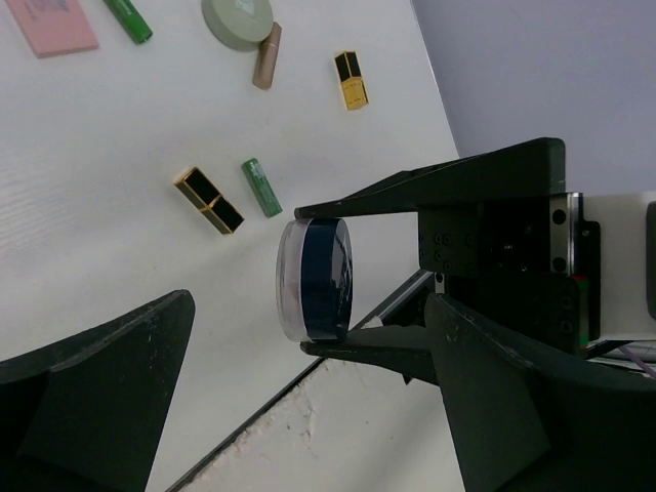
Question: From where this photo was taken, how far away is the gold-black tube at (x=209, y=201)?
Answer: About 401 millimetres.

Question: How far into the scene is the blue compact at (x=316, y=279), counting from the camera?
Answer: About 185 millimetres.

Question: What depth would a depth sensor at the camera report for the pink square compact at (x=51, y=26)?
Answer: About 333 millimetres.

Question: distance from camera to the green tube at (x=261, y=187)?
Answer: About 448 millimetres.

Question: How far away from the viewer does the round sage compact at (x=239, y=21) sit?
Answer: About 427 millimetres.

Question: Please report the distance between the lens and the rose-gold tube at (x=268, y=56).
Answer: About 462 millimetres.

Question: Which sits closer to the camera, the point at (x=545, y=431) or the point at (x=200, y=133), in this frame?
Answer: The point at (x=545, y=431).

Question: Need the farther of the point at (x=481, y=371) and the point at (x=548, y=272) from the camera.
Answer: The point at (x=548, y=272).

